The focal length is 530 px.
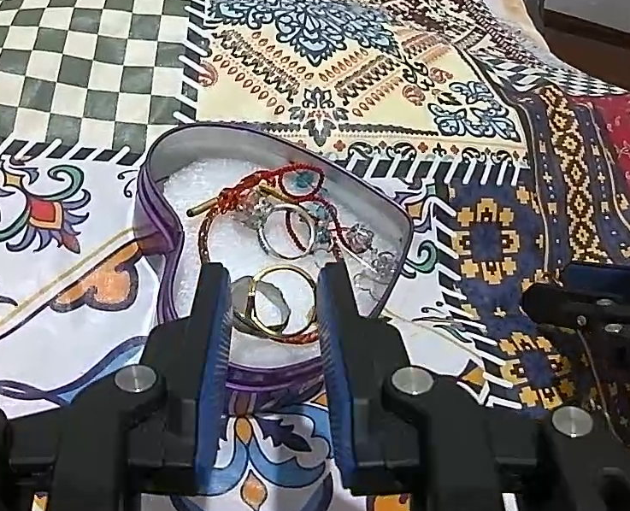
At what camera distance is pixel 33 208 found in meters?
0.178

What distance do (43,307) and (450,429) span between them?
0.143 metres

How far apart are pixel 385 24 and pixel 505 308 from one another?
17.9cm

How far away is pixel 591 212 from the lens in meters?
0.280

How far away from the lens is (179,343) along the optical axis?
93mm

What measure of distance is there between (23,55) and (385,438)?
0.218 m

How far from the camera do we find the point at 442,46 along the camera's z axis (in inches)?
12.17

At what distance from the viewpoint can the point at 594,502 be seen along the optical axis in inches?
2.35

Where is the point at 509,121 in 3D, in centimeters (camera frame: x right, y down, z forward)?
(10.7, -6.9, 26.6)

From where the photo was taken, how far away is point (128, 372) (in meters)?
0.083

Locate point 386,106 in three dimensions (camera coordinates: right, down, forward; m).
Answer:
(0.035, -0.071, 0.245)

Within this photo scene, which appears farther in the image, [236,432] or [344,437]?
[236,432]

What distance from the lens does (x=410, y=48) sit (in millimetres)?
283

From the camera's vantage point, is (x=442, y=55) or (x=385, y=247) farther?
(x=442, y=55)

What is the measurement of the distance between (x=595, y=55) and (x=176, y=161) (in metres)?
2.091

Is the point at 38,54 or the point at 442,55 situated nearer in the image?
the point at 38,54

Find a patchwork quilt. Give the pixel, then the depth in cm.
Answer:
(69, 41), 21.0 cm

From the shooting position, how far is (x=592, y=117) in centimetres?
30.0
